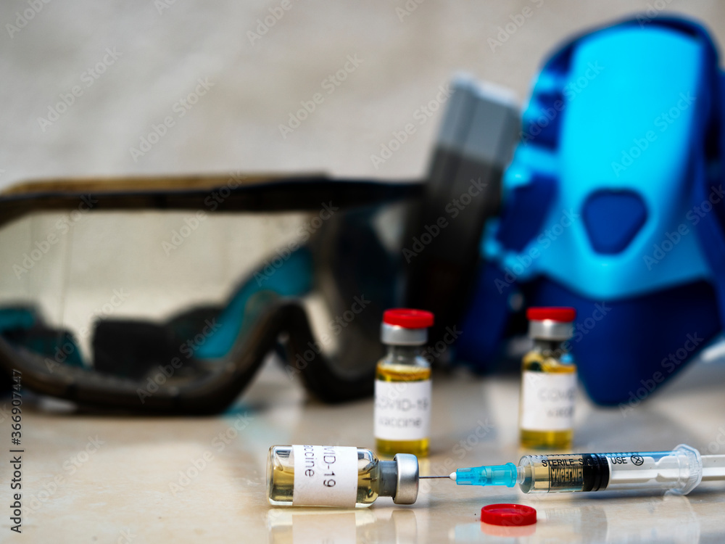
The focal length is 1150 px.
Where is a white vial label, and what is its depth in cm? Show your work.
Location: (325, 476)
Edges: (294, 474), (357, 477)
Span in the image = sqrt((357 - 294)^2 + (477 - 474)^2) = 63 px
Real span ≈ 1.7 cm
Depth = focal length * real span / span in the image = 1150 * 1.7 / 63 = 31.0 cm
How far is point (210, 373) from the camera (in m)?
0.424
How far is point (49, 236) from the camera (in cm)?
40.8
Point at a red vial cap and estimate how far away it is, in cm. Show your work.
Location: (508, 514)
Edges: (481, 513), (536, 516)
Span in the image = sqrt((536 - 481)^2 + (516 - 513)^2) = 55 px
Real span ≈ 1.4 cm
Depth = focal length * real span / span in the image = 1150 * 1.4 / 55 = 29.3 cm
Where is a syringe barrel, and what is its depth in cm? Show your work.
Location: (612, 471)
Edges: (518, 473), (701, 468)
Span in the image = sqrt((701 - 518)^2 + (473 - 468)^2) = 183 px
Real span ≈ 5.1 cm
Depth = focal length * real span / span in the image = 1150 * 5.1 / 183 = 32.0 cm
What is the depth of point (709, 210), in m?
0.420
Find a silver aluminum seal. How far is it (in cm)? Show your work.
Location: (406, 479)
Edges: (406, 503), (407, 453)
Span in the image = sqrt((407 - 406)^2 + (503 - 453)^2) = 50 px
Real span ≈ 1.3 cm
Depth = focal length * real span / span in the image = 1150 * 1.3 / 50 = 29.9 cm
